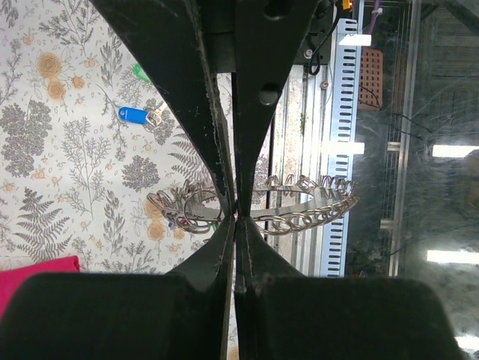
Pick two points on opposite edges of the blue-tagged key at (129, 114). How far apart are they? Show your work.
True size ≈ 4.6 cm
Endpoints: (118, 112), (146, 118)
Apparent size = √((146 − 118)² + (118 − 112)²) = 29 px
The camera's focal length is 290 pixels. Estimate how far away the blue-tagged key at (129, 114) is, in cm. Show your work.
Depth = focal length × true size ÷ apparent size = 290 × 4.6 ÷ 29 = 46.0 cm
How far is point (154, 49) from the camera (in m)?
0.08
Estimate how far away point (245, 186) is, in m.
0.13
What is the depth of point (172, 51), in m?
0.08
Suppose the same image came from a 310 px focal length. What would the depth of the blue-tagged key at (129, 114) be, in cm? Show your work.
Depth = focal length × true size ÷ apparent size = 310 × 4.6 ÷ 29 = 49.2 cm
